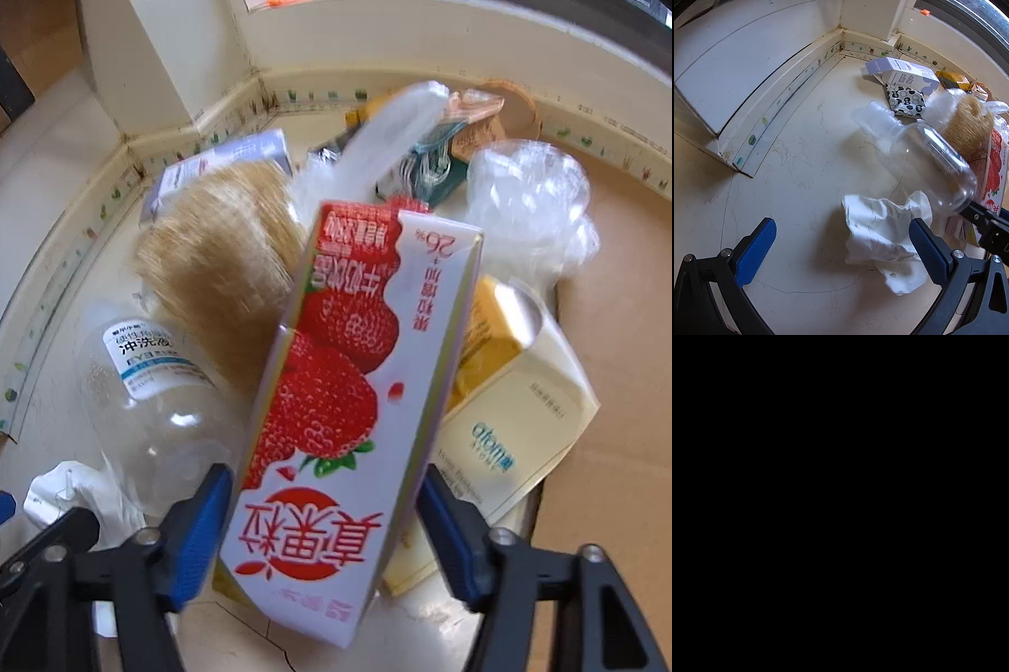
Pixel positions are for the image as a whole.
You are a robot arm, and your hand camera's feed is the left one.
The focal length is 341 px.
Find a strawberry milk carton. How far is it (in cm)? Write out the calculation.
Pixel: (339, 420)
Edge pixels: (260, 392), (431, 444)
Size in the image = √((431 − 260)² + (444 − 392)²) = 179 px
Real size ≈ 4.8 cm
Distance = focal length × real size ÷ size in the image = 341 × 4.8 ÷ 179 = 9.1 cm
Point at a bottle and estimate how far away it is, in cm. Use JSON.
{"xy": [145, 387], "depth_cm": 10.1}
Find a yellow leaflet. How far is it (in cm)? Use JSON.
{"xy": [511, 420], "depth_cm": 11.6}
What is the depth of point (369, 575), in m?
0.080
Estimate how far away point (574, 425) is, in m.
0.102
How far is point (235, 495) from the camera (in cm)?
9.4
